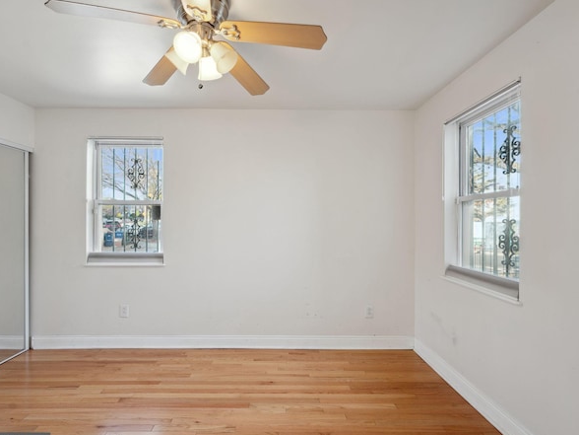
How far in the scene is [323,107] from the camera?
3072 mm

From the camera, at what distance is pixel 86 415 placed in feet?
6.71

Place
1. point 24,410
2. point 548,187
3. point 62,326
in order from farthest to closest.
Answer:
point 62,326 > point 24,410 > point 548,187

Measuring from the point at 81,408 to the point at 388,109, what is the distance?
3.50 m

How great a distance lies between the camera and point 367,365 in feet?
9.19

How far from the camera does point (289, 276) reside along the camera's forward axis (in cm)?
316

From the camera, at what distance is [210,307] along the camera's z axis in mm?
3144

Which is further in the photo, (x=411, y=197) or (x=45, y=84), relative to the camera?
(x=411, y=197)

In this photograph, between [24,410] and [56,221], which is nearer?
[24,410]

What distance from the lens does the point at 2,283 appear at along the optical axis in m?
2.82

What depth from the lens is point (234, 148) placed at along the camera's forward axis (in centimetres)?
316

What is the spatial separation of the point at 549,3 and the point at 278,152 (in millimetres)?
2151

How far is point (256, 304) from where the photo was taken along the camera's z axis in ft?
10.3

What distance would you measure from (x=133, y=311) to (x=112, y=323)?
24 centimetres

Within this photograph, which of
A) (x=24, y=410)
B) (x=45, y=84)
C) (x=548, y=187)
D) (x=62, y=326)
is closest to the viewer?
(x=548, y=187)

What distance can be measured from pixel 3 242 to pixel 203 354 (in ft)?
6.75

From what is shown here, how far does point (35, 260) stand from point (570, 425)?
4.20 metres

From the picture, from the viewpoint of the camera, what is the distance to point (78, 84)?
2.56 metres

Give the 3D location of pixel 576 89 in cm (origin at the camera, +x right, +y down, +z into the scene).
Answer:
(134, -60, 149)

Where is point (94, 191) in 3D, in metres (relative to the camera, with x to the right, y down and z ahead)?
(-2.00, -0.26, 3.25)

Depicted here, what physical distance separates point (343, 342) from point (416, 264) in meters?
1.06

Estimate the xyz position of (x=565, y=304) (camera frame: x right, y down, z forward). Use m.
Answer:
(1.33, 0.42, 1.53)

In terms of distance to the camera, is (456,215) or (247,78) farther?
(456,215)
